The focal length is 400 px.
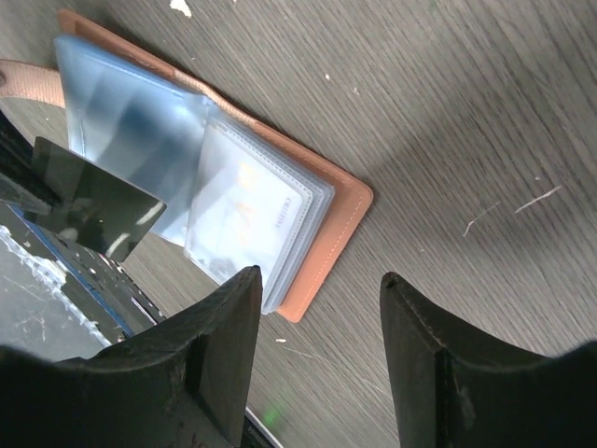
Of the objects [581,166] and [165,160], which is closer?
[581,166]

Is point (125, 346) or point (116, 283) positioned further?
point (116, 283)

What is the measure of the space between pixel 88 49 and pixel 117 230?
0.255 feet

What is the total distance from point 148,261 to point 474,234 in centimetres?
21.2

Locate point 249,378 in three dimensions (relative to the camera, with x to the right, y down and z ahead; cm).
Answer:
(-1.5, 4.9, 12.8)

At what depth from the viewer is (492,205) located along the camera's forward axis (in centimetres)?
14.0

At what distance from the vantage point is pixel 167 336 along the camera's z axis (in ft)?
0.284

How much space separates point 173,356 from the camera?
0.234 ft

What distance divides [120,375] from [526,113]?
0.417 ft

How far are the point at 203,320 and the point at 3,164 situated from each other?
0.130m

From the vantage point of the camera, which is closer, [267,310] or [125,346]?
[125,346]

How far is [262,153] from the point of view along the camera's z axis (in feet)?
0.535

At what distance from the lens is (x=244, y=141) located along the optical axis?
0.543 feet

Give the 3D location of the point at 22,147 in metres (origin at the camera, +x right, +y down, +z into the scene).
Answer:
(-0.114, -0.032, 0.176)

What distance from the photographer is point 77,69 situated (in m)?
0.180

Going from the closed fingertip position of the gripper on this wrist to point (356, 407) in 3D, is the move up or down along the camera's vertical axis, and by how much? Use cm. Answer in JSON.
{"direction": "down", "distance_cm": 9.5}

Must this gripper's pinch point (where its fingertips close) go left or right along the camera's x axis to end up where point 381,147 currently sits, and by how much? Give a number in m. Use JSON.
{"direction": "right", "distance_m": 0.024}

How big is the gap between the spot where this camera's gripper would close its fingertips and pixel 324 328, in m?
0.084

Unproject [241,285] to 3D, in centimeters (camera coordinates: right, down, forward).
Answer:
(-1.7, 1.9, 12.6)

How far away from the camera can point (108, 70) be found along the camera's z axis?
6.91 inches

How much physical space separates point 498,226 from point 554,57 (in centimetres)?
5.9

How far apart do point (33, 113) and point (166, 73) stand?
13.1 cm

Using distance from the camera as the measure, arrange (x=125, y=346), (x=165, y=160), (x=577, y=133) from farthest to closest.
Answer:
(x=165, y=160)
(x=577, y=133)
(x=125, y=346)

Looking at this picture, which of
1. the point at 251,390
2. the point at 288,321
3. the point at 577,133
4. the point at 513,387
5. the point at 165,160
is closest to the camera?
the point at 513,387

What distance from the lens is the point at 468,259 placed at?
0.511ft

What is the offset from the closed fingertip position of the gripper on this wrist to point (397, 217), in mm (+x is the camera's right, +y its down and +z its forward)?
(33, -23, 14)

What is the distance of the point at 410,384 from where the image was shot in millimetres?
93
